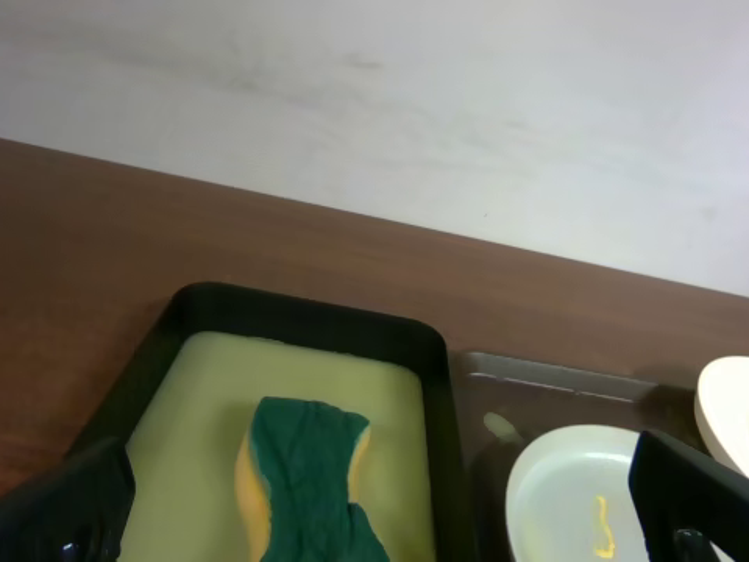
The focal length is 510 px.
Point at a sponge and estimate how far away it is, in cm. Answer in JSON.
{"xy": [306, 442], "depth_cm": 26.8}
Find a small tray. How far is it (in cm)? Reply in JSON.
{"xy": [545, 397], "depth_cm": 39.7}
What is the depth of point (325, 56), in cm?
54.4
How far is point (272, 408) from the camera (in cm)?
28.1
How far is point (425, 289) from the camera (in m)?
0.510
